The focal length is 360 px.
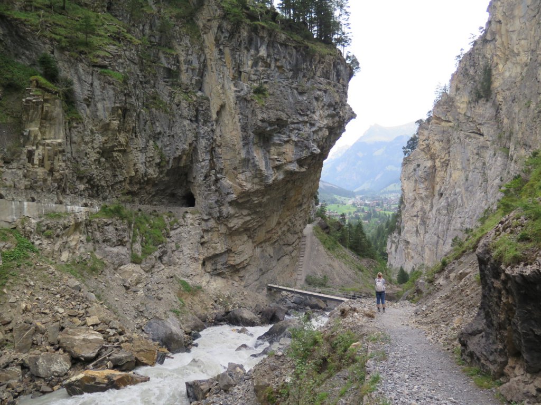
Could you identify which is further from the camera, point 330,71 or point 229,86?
point 330,71

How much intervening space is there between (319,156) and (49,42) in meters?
24.4

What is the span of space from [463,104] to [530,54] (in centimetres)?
1215

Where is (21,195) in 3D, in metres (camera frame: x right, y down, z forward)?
(-12.04, -0.35, 17.34)

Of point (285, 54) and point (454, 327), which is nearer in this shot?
point (454, 327)

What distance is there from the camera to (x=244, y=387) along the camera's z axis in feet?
41.2

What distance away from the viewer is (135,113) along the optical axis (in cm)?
2505

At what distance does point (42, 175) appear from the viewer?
18.8 meters

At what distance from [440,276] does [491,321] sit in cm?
1028

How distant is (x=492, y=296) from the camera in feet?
25.5

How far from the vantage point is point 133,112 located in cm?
2480

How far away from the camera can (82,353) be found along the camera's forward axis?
47.9 feet

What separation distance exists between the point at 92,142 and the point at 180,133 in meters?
7.59

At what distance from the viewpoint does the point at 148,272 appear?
2377 centimetres

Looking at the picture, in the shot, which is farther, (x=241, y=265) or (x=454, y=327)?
(x=241, y=265)

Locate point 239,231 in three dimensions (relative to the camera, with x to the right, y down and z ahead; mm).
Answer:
(-2840, 2601, 32344)

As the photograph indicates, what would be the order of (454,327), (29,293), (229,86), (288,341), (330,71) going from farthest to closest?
(330,71) → (229,86) → (288,341) → (29,293) → (454,327)

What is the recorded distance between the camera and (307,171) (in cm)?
3566

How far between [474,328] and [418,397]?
8.04ft

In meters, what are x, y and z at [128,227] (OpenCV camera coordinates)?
(-9.25, 1.60, 23.34)

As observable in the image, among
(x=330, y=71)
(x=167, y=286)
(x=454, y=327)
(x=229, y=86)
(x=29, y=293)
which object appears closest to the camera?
(x=454, y=327)

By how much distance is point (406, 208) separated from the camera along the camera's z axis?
194 feet

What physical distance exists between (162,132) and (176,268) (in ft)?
34.2
